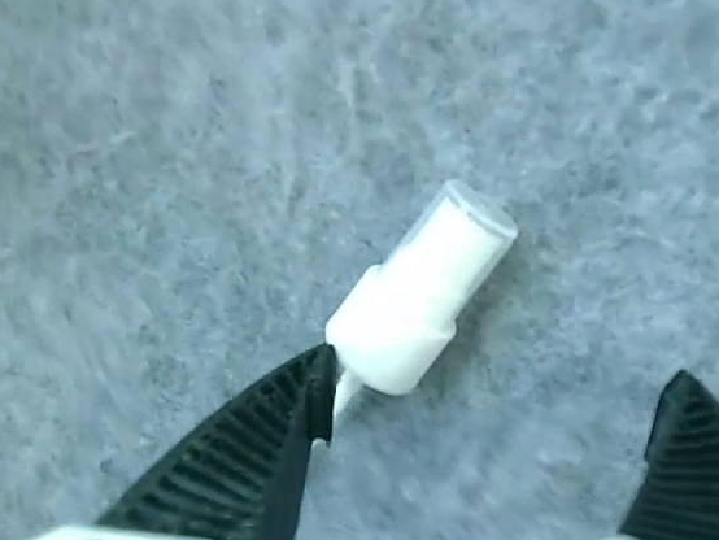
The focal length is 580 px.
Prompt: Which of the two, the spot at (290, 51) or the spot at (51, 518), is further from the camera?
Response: The spot at (51, 518)

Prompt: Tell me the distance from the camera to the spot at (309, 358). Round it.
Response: Roughly 12 cm

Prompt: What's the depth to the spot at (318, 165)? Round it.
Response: Roughly 13 cm

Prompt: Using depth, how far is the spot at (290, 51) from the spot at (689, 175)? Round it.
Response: Roughly 8 cm

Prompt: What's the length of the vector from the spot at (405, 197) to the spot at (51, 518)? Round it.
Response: Roughly 15 cm

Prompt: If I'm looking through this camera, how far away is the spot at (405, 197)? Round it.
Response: Roughly 12 cm

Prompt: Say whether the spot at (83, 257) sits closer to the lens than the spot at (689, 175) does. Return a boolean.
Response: False

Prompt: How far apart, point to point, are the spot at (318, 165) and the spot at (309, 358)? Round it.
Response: Roughly 4 cm

